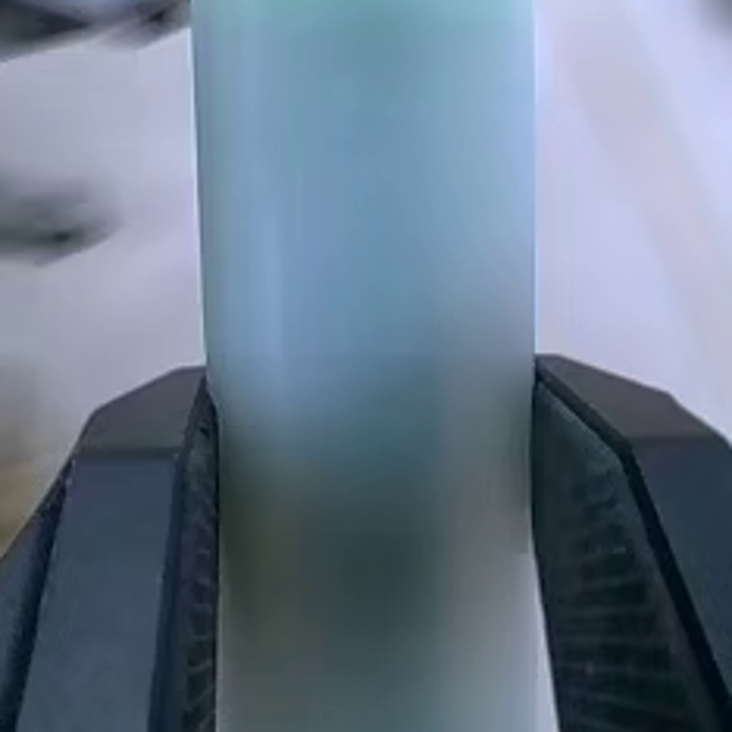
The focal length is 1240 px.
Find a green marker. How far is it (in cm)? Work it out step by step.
Position in the image: (364, 20)
Endpoints: (225, 465), (526, 463)
Size in the image = √((526 − 225)² + (465 − 463)²) = 301 px
Actual size ≈ 2.3 cm
Depth = focal length × actual size / size in the image = 1240 × 2.3 / 301 = 9.5 cm
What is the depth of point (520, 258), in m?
0.095
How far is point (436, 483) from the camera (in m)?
0.092
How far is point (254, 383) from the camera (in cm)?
9.2
